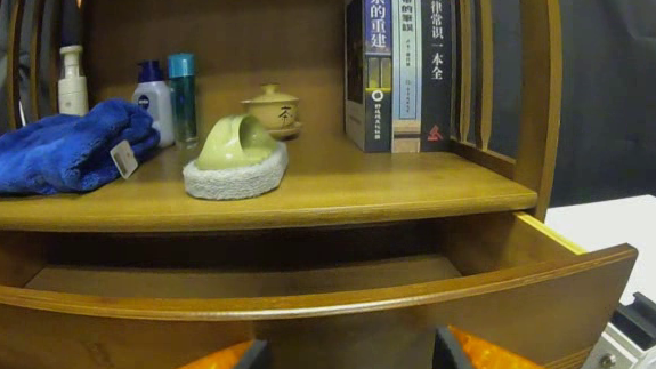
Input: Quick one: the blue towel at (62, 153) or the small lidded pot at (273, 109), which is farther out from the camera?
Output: the small lidded pot
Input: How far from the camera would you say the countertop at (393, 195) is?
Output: 27.5 cm
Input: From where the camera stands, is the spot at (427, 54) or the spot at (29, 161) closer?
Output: the spot at (29, 161)
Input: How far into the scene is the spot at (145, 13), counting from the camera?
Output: 51.4 cm
